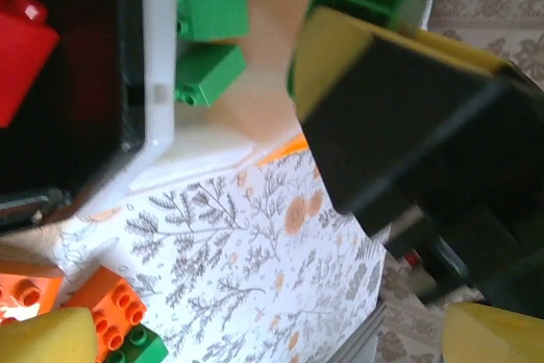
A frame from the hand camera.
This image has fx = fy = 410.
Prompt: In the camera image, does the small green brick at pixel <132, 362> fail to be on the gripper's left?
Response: no

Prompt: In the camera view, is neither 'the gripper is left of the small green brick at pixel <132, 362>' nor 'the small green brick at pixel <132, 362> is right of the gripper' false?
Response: no

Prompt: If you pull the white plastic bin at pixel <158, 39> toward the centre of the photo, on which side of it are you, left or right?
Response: right

